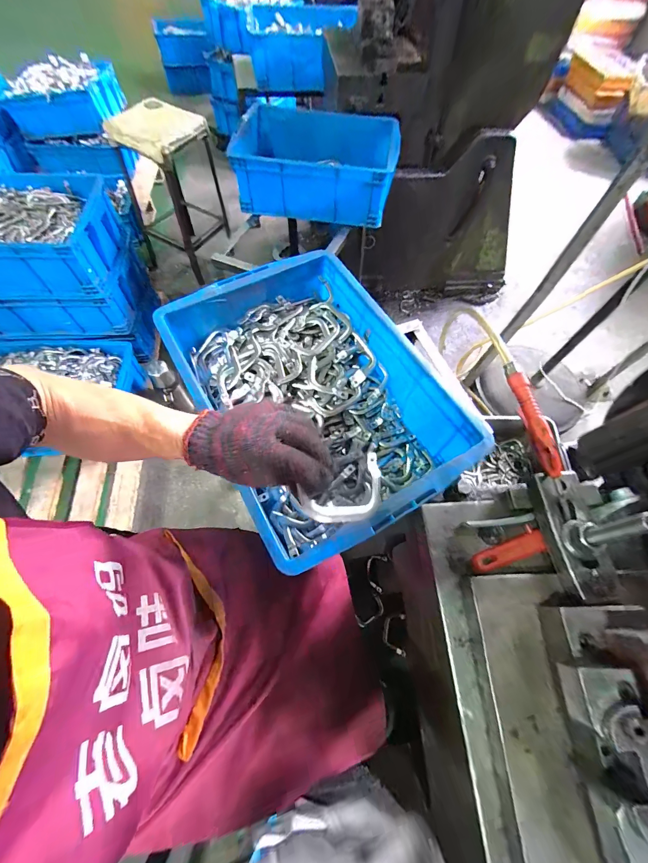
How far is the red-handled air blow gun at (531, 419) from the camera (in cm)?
37.3
